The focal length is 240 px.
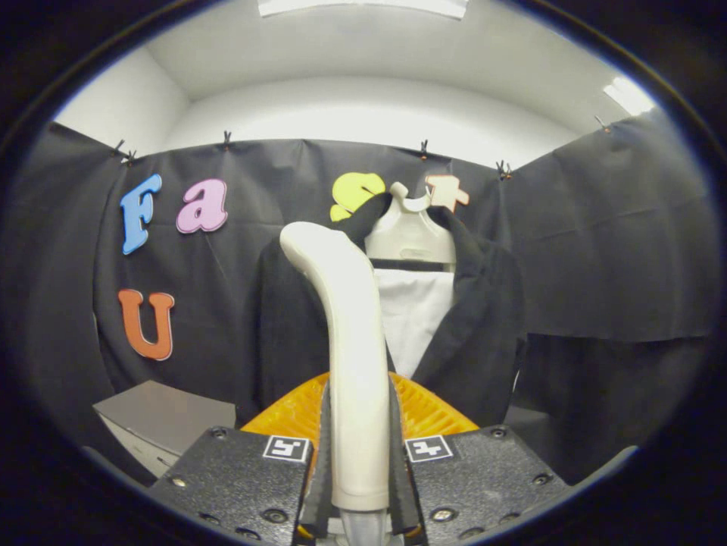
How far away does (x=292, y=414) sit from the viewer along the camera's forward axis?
0.088m

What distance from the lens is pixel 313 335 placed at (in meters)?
0.261

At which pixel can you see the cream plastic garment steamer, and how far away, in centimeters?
(345, 341), 11.6 centimeters

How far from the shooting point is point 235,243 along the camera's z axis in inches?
26.61

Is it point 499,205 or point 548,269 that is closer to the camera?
point 548,269

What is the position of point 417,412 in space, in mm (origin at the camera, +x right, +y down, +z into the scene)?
(25, 73, 92)

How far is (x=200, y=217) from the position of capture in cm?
65.1

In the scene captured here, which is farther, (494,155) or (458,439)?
(494,155)

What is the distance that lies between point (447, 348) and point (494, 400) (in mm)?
136

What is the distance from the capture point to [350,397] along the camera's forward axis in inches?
3.83

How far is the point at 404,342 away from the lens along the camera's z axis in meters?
0.282

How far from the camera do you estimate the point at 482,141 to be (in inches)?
37.83

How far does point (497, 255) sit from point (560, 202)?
1.907 ft

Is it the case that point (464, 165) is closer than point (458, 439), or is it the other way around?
point (458, 439)

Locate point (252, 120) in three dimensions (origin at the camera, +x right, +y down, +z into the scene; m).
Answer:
(-0.459, -0.730, 0.733)

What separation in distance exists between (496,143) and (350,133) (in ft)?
2.595

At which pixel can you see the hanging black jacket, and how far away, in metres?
(478, 334), 0.280 metres

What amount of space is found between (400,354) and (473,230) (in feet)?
2.624

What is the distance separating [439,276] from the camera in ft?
1.010
